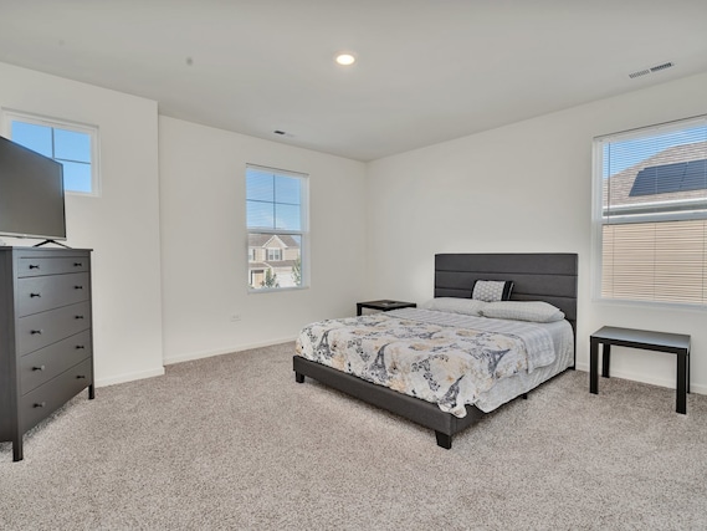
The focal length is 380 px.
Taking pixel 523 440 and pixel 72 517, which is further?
pixel 523 440

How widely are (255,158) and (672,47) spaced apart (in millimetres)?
4131

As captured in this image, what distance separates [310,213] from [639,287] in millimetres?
3923

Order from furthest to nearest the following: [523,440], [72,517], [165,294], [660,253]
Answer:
1. [165,294]
2. [660,253]
3. [523,440]
4. [72,517]

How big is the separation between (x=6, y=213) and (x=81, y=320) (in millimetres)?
987

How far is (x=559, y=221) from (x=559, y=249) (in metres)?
0.29

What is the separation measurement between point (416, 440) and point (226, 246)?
3212 mm

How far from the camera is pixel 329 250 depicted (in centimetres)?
569

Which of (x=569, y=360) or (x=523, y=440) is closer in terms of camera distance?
(x=523, y=440)

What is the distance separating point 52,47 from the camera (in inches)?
108

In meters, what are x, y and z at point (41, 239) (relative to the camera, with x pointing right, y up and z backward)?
(-2.44, 0.20, -2.92)

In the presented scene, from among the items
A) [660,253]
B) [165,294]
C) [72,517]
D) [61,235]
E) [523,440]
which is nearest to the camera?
[72,517]

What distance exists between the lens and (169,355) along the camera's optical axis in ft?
13.6

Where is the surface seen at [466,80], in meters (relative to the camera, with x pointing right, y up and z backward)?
(0.97, 1.60, -3.26)

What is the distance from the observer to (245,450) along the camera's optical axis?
232cm

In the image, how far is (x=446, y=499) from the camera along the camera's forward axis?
1.86m

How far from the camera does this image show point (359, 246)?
615cm

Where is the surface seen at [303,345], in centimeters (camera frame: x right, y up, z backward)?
(-46, -73, -348)

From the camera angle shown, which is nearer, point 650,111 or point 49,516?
point 49,516

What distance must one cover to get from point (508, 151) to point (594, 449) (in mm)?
3266

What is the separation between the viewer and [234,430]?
2579 mm

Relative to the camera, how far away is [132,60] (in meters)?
2.89

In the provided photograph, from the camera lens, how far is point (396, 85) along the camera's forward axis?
11.0 ft
